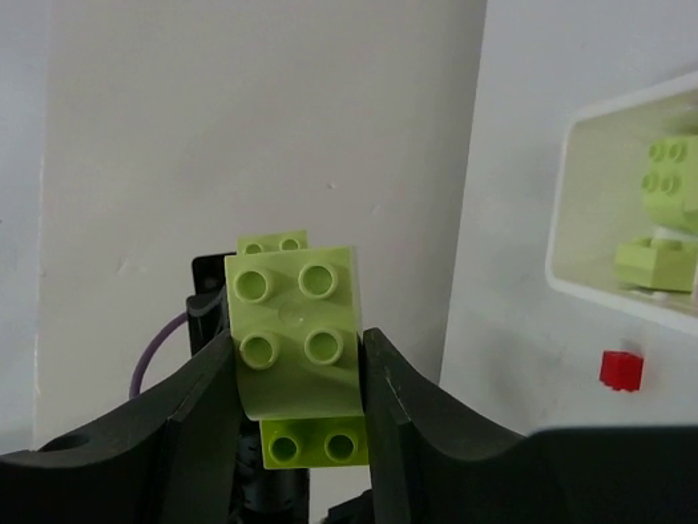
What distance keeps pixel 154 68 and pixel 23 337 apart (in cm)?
40.7

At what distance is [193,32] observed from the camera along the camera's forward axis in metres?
0.66

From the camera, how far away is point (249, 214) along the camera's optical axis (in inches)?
27.65

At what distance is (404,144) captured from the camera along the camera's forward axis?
71.8 centimetres

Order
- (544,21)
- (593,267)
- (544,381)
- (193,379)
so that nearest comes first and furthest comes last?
(193,379) → (593,267) → (544,381) → (544,21)

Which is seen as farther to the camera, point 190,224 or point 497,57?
point 190,224

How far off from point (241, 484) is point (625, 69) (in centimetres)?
37.2

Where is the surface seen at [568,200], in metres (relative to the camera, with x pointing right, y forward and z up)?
(0.122, 0.298, 0.034)

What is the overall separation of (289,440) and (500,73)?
20.90 inches

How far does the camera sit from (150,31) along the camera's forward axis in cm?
65.7

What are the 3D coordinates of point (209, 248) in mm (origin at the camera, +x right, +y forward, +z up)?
(-188, 700, 19)

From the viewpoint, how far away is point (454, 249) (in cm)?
74.5

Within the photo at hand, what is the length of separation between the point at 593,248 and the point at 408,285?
0.45 m

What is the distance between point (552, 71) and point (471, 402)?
0.34 meters

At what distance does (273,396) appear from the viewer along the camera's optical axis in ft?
0.42

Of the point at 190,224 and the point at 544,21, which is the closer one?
the point at 544,21

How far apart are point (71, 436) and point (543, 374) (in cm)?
40.6

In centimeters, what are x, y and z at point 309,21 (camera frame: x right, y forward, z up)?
(-5.2, 68.1, 31.1)

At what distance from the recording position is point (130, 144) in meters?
0.67

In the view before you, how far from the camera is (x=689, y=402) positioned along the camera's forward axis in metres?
0.27

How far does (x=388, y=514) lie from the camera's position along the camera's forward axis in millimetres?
87

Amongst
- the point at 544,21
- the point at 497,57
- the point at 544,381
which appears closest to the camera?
the point at 544,381

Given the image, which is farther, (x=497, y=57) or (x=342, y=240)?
(x=342, y=240)
